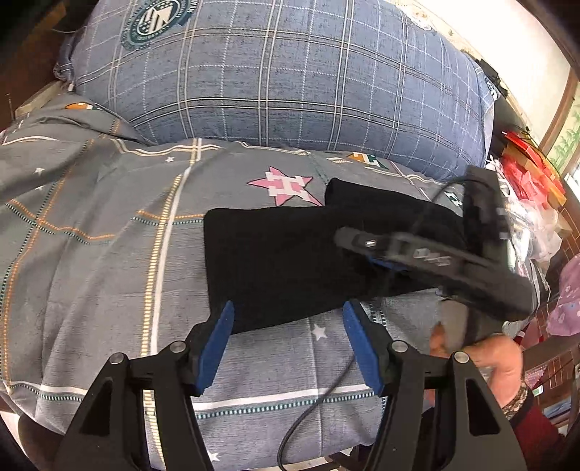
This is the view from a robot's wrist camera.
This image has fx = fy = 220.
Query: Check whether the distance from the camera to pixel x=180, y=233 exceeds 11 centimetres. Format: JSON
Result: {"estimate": true}
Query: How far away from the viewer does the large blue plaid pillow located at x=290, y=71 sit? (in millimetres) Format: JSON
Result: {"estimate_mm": 336}
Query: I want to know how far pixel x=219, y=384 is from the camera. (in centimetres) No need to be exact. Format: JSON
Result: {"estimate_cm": 16}
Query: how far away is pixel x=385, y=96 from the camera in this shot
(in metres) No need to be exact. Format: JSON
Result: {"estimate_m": 0.39}
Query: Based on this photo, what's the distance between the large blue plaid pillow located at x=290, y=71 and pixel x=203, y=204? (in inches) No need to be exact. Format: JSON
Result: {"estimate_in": 12}
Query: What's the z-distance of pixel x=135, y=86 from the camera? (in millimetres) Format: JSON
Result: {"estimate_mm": 271}
